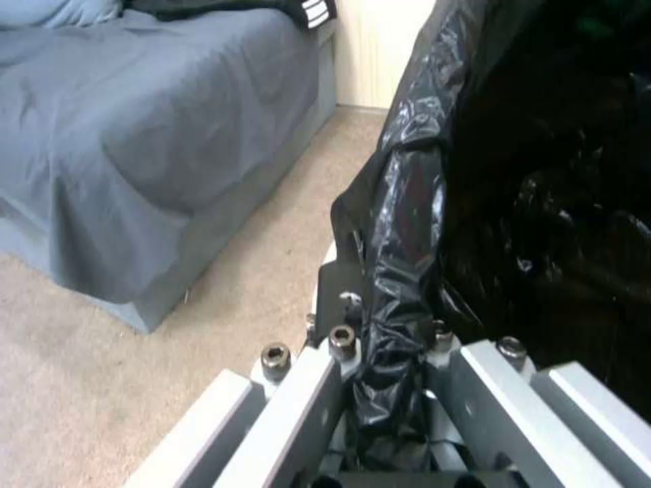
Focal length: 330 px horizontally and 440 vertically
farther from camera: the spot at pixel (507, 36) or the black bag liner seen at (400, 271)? spot at pixel (507, 36)
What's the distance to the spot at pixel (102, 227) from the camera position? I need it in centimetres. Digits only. 43.5
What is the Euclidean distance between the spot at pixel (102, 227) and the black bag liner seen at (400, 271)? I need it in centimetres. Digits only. 46.1
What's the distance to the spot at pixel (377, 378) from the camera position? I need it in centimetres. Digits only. 9.2
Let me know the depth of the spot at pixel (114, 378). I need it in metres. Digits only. 0.543
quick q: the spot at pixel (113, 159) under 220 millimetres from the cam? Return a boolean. false
